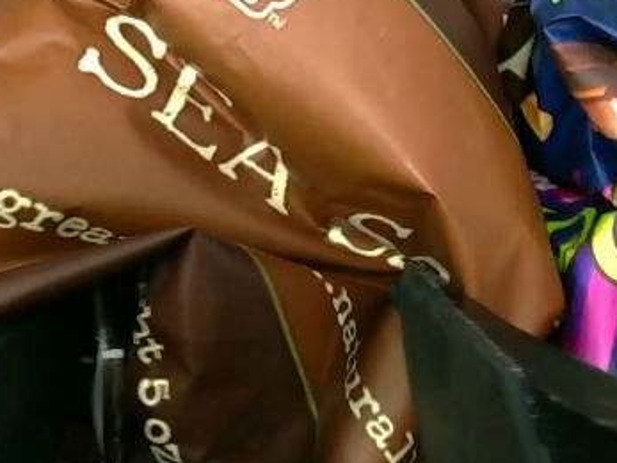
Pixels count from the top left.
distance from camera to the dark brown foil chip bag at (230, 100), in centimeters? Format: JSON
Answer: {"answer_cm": 12.4}
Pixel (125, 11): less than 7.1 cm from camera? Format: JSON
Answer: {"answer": false}
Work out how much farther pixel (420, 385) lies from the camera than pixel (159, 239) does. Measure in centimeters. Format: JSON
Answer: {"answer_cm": 2.2}
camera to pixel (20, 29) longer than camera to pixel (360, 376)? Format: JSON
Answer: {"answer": false}
